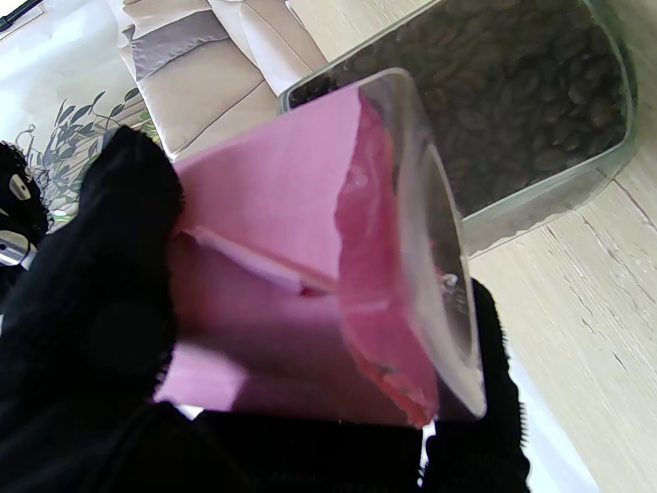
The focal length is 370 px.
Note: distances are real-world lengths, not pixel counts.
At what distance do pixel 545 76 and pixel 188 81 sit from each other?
25.66 inches

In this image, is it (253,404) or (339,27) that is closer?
(253,404)

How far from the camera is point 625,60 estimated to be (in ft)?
0.488

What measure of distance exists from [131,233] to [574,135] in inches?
6.23

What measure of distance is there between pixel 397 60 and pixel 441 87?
0.023 meters

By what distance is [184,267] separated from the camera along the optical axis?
0.078m

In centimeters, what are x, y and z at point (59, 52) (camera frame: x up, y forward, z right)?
(46.3, 81.4, -63.7)

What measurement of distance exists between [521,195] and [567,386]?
0.304 m

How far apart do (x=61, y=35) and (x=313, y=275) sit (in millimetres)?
1150

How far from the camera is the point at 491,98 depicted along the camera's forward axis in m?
0.146

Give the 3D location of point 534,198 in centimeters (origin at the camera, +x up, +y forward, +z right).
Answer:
(1.9, 16.1, 8.1)

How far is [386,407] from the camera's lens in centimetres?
7.9

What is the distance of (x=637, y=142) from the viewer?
17.1cm

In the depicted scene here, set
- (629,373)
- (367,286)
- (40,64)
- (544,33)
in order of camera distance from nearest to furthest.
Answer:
(367,286)
(544,33)
(629,373)
(40,64)

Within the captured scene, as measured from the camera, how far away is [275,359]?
0.075 metres

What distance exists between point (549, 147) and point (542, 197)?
0.020 m

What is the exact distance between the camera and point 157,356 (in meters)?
0.059

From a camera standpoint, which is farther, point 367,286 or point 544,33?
point 544,33

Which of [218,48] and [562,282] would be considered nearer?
[562,282]

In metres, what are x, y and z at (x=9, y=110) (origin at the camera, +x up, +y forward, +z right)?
(0.304, 0.745, -0.708)

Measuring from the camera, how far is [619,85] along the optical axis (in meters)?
0.148

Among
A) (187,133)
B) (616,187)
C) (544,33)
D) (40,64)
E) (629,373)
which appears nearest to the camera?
(544,33)

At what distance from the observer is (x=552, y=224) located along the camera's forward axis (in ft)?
0.858
